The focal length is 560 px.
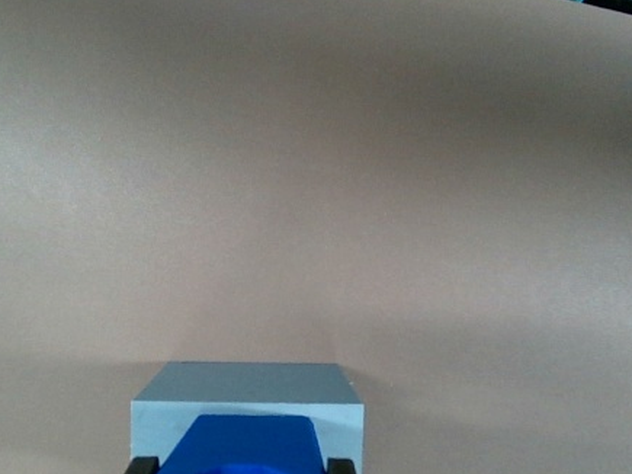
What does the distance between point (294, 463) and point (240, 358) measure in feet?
0.479

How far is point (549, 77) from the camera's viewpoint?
0.305 meters

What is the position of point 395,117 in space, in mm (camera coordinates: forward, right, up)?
(296, 40, 61)

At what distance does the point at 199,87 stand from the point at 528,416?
24.4 centimetres

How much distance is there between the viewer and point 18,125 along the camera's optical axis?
10.94 inches

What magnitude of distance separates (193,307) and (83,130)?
105 mm

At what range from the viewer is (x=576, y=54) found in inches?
12.05

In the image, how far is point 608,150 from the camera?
30.7 centimetres

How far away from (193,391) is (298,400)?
0.143ft

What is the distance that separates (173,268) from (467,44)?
0.623 feet

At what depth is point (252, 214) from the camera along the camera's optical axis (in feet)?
0.944

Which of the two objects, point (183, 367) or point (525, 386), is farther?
point (525, 386)

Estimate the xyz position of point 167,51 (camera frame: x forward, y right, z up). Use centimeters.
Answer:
(28.6, -7.5, 9.3)

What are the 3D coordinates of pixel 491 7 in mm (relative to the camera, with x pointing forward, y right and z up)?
(302, 90, 117)

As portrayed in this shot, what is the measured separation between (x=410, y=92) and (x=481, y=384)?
0.517ft

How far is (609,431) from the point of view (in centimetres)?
30.3

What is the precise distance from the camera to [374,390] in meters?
0.291

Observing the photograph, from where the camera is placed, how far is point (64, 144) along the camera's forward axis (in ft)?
0.918

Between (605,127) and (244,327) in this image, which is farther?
(605,127)

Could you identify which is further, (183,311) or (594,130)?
(594,130)

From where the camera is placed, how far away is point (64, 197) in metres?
0.279
